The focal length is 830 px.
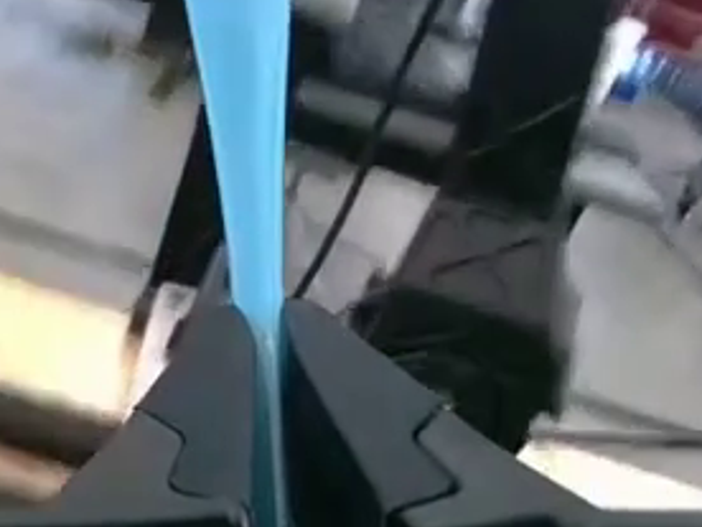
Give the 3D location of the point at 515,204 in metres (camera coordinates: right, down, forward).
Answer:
(0.048, -0.018, 0.265)

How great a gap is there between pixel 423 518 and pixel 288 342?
3.6 centimetres

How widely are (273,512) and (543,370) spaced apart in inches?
6.84

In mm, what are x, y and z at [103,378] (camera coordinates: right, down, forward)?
(-116, 54, 375)

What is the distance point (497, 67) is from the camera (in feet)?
0.828

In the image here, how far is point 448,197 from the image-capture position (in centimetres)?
27.0

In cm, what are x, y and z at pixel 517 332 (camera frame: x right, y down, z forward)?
(4.6, 1.9, 25.2)

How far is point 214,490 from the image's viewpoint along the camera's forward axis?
61 millimetres

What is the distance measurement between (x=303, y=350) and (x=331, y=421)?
0.63 inches

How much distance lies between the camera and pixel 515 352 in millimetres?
254

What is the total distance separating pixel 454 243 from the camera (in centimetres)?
26.1

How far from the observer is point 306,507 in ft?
0.271

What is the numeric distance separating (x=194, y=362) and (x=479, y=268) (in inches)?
7.14

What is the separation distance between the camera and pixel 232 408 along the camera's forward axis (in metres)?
0.074

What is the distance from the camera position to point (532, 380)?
0.839 ft

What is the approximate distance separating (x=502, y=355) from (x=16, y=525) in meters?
0.229

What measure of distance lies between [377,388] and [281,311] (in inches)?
0.85

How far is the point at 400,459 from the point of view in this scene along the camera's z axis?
0.068m
